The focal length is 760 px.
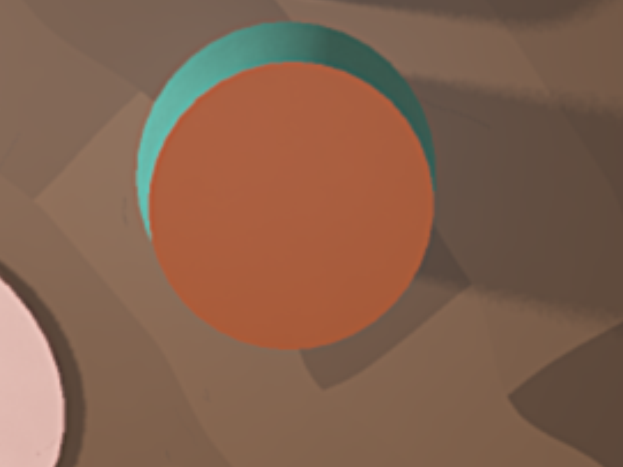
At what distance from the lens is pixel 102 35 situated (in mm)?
184

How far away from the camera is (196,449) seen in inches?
7.91

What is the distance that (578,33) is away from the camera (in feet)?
0.622

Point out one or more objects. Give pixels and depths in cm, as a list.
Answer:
- bottle (288,185): 8.1 cm

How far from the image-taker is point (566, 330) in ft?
0.658

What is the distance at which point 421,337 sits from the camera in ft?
0.653
